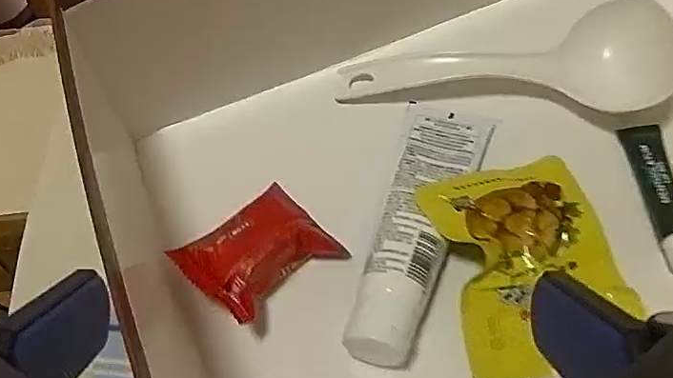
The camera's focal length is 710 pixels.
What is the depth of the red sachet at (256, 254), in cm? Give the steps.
Real size ~ 6.0 cm
Edges: (202, 292), (310, 218)
Size in pixels = sqrt((310 - 202)**2 + (292 - 218)**2) = 131 px
Distance = focal length * real size / size in pixels = 710 * 6.0 / 131 = 32.5 cm
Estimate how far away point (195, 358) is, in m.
0.286
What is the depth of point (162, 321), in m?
0.253
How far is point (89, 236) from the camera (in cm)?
35.4
